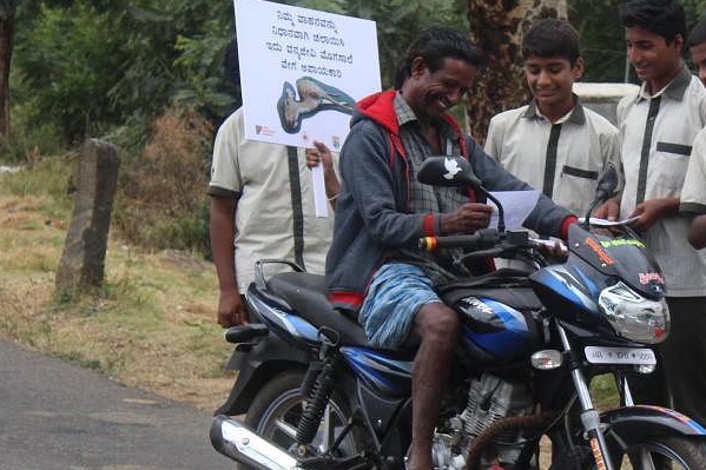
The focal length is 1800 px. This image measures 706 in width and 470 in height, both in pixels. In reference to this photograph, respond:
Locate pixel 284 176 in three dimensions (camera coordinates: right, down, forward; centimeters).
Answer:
(-28, -24, 740)

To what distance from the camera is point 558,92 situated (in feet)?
21.9

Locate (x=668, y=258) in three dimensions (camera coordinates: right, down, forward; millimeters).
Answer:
(1144, 84, 6483)

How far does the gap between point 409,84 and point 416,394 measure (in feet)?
3.69

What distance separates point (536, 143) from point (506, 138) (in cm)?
16

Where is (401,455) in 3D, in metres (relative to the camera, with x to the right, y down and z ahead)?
(0.17, 0.76, 6.20)

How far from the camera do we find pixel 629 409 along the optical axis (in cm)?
564

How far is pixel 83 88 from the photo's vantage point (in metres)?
28.2

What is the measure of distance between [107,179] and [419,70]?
7.83 meters

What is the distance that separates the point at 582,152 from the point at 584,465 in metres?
1.49

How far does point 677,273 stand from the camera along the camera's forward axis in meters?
6.46

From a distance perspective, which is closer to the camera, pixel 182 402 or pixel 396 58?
pixel 182 402

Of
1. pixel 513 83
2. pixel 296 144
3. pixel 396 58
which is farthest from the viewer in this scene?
pixel 396 58

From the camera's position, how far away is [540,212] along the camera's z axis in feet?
19.7

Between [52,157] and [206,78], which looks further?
[52,157]

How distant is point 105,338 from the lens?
12229mm

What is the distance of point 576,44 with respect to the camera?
260 inches

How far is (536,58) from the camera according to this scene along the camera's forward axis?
6.64m

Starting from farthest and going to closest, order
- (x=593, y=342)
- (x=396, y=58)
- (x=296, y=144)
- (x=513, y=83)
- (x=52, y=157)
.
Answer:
(x=52, y=157) > (x=396, y=58) > (x=513, y=83) > (x=296, y=144) > (x=593, y=342)

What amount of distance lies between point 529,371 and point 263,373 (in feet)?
4.30

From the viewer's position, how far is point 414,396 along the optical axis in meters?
5.87

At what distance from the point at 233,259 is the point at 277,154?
466mm

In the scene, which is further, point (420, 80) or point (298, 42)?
point (298, 42)
